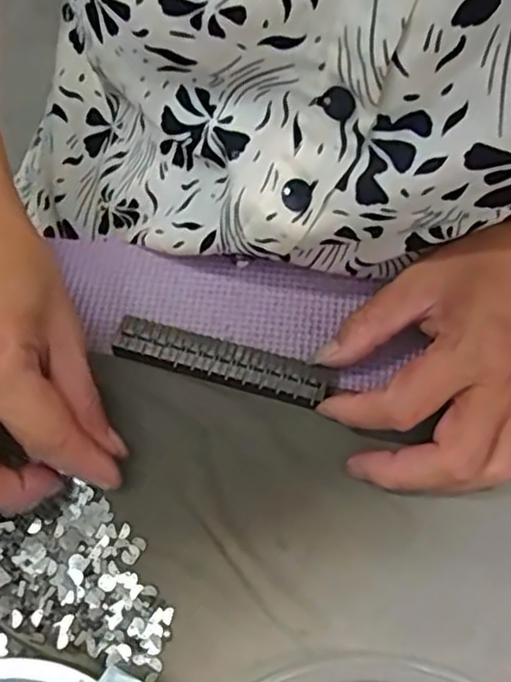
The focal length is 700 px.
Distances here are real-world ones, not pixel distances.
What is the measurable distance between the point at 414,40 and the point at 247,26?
2.19 inches

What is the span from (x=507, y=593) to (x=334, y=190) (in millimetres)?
175

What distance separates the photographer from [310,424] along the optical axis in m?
0.312

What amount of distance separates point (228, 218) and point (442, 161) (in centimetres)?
9.2

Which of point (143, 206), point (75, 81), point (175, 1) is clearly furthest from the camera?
point (75, 81)

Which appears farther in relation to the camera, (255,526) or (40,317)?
(255,526)

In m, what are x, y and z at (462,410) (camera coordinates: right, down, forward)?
(0.081, 0.028, 0.277)

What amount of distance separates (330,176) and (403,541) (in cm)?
15.1

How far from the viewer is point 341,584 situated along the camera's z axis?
0.917 feet

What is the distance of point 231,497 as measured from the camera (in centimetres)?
29.4

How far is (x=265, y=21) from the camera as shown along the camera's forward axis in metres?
0.236

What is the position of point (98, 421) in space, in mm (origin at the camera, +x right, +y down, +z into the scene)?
(-64, 33, 279)

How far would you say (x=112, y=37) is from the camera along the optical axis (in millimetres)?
273

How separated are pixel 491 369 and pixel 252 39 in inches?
5.89

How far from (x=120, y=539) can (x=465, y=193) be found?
190 mm

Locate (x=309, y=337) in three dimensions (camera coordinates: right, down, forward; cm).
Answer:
(2.5, -0.1, 33.6)

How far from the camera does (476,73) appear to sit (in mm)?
227

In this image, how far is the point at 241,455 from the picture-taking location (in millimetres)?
305

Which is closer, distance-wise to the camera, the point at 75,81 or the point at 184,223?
the point at 184,223

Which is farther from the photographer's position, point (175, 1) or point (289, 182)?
point (289, 182)

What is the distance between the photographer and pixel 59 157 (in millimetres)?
412

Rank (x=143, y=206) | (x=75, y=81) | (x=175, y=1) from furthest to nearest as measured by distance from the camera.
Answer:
(x=75, y=81), (x=143, y=206), (x=175, y=1)

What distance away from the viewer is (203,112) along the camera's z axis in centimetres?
29.2
